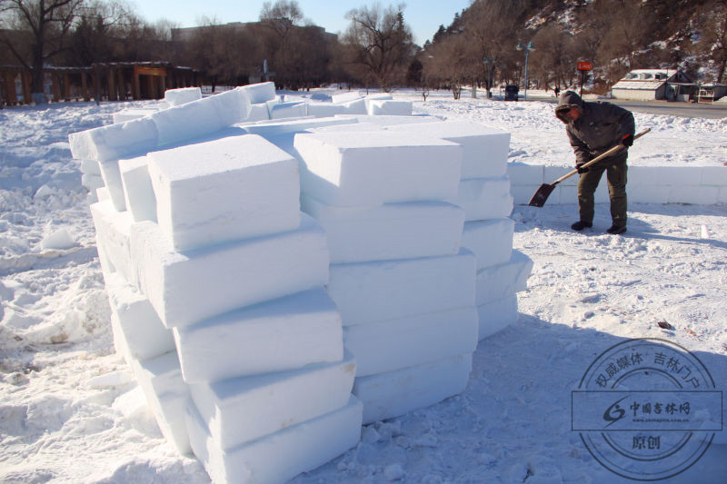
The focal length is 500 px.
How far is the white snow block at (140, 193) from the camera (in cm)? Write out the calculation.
Opposite edges: (132, 158), (144, 221)
True size ≈ 28.6 cm
Apparent size = √((144 - 132)² + (221 - 158)²) = 64 px
Depth = focal length · true size / apparent size = 500 · 28.6 / 64 = 223.4 cm
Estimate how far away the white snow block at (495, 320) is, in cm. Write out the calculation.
Opposite edges: (515, 294), (478, 340)
True size ≈ 37.3 cm
Apparent size = √((515 - 478)² + (340 - 294)²) = 59 px
Depth = focal length · true size / apparent size = 500 · 37.3 / 59 = 316.1 cm
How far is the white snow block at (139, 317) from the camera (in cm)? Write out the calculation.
Opposite edges: (112, 273), (157, 356)
True size ≈ 40.5 cm
Apparent size = √((157 - 112)² + (356 - 273)²) = 94 px
Depth = focal length · true size / apparent size = 500 · 40.5 / 94 = 215.4 cm
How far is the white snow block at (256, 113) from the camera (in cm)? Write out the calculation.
Opposite edges: (246, 118), (270, 118)
True size ≈ 30.6 cm
Apparent size = 270 - 246 = 24 px
Depth = focal length · true size / apparent size = 500 · 30.6 / 24 = 637.5 cm
